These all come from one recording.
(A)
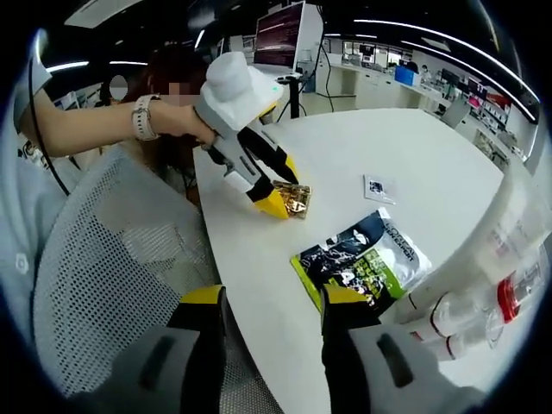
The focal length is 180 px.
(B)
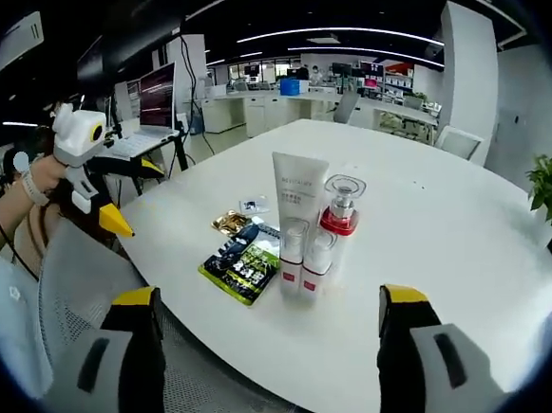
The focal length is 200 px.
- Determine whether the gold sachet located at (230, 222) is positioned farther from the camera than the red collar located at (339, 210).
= yes
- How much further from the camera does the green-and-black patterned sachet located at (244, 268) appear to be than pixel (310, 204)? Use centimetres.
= 9.9
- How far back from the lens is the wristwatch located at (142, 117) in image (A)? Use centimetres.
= 14.4
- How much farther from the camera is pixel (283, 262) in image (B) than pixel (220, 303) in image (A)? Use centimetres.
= 13.5
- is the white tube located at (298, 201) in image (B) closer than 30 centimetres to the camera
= yes
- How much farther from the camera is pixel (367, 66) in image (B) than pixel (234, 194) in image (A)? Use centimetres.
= 314.3
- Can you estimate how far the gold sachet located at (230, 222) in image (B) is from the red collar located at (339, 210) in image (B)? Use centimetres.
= 25.9
